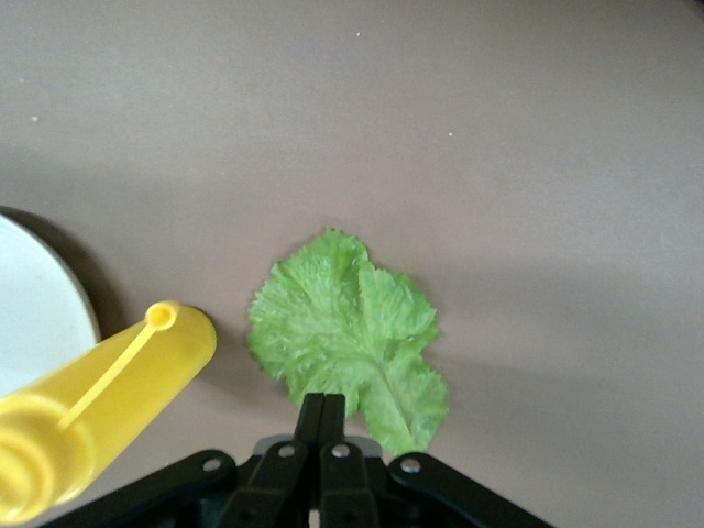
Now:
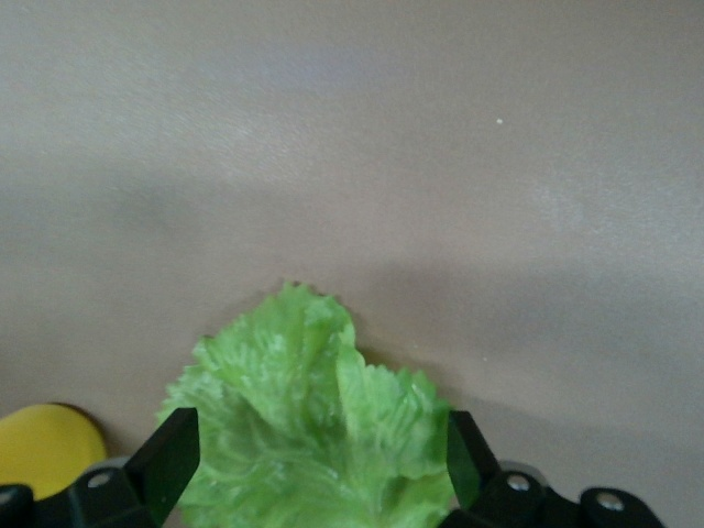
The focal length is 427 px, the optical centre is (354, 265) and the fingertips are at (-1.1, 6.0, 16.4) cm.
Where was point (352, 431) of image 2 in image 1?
[367, 309]
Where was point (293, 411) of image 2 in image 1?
[333, 301]
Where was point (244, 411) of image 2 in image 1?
[302, 305]
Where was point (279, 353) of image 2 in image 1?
[326, 267]
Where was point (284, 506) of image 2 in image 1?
[326, 361]
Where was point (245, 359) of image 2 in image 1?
[308, 270]
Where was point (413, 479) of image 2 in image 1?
[401, 339]
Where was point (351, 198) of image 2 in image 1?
[364, 179]
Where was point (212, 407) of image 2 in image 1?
[283, 303]
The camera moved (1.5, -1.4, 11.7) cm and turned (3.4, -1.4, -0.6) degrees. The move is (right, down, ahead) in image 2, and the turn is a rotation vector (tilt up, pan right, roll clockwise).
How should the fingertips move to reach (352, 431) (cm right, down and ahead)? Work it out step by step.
Match in image 1: (367, 309)
Lens distortion: small
Without the rotation = (367, 309) rotated by (-3.4, 1.4, 0.6) degrees = (377, 335)
Disparity in y = 335 - 431 = -96 px
Pixels from centre = 335 - 265 = 70 px
Depth = (focal length * move down - pixels from centre * move ahead) / disparity = (427 * (-1.4) - 70 * 11.7) / (-96) = (-597.8 - 819) / (-96) = -1416.8 / (-96) = 14.8 cm
Right of the camera = (x - centre x) * depth / focal length = (352 - 354) * 14.8 / 427 = -0.1 cm
Down from the camera = (y - centre y) * depth / focal length = (431 - 265) * 14.8 / 427 = 5.8 cm
From the fingertips = (right, down, depth) - fingertips = (-0.1, 5.8, 14.8) - (-1.1, 6.0, 16.4) = (1.0, -0.2, -1.6) cm
Between the fingers? yes
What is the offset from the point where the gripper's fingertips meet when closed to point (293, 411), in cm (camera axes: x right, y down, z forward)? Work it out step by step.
Match in image 1: (333, 301)
Lens distortion: small
Without the rotation = (333, 301) rotated by (-3.4, 1.4, 0.6) degrees = (343, 326)
Disparity in y = 326 - 411 = -85 px
Pixels from centre = 326 - 265 = 61 px
Depth = (focal length * move down - pixels from centre * move ahead) / disparity = (427 * (-1.4) - 61 * 11.7) / (-85) = (-597.8 - 713.7) / (-85) = -1311.5 / (-85) = 15.4 cm
Right of the camera = (x - centre x) * depth / focal length = (293 - 354) * 15.4 / 427 = -2.2 cm
Down from the camera = (y - centre y) * depth / focal length = (411 - 265) * 15.4 / 427 = 5.3 cm
From the fingertips = (right, down, depth) - fingertips = (-2.2, 5.3, 15.4) - (-1.1, 6.0, 16.4) = (-1.1, -0.7, -1.0) cm
Between the fingers? yes
